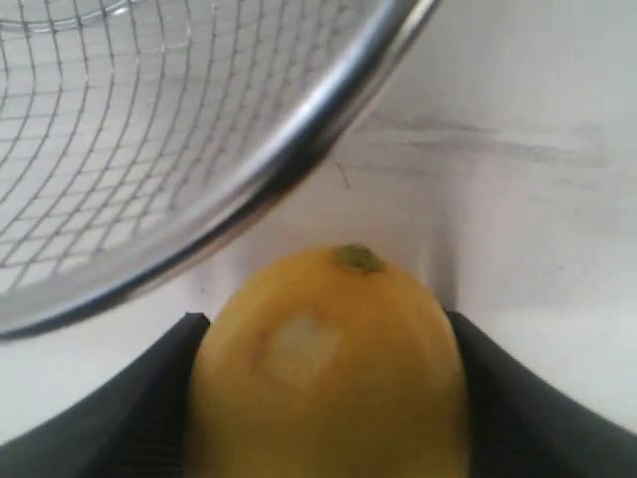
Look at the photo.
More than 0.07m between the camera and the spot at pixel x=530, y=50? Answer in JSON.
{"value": true}

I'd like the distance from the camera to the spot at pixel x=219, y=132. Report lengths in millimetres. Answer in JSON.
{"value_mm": 115}

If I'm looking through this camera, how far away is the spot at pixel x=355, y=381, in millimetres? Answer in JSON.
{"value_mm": 78}

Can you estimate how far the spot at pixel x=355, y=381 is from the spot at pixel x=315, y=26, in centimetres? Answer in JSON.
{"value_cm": 7.4}

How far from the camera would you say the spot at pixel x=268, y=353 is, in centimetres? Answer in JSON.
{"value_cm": 8.1}

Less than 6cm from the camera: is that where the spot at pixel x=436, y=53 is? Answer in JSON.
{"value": false}

